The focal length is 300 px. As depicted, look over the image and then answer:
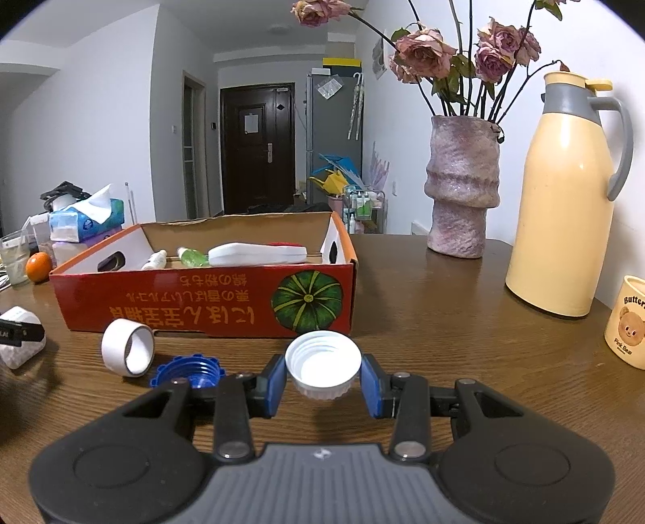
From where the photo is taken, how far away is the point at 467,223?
45.2 cm

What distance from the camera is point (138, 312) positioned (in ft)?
0.803

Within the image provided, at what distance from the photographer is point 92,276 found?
0.224m

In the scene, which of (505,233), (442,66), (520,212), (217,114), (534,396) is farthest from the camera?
(217,114)

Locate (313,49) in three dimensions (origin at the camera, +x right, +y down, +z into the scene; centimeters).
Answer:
(-16.3, -358.0, 339.2)

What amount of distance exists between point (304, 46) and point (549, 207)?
4.721 m

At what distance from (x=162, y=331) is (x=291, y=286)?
0.138 meters

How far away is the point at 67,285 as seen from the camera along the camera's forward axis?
22.6 centimetres

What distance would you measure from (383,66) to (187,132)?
2613 millimetres

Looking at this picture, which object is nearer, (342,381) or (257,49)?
(342,381)

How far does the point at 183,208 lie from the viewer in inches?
123.59

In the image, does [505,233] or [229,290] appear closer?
[229,290]

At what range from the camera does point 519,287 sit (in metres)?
0.335

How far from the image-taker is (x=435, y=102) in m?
1.027

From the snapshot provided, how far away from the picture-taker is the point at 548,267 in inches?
11.30

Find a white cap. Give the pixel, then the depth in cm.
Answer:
(323, 362), 14.6 cm

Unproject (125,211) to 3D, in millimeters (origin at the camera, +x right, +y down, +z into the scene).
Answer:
(-1904, -767, 2357)

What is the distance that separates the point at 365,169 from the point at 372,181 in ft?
1.088
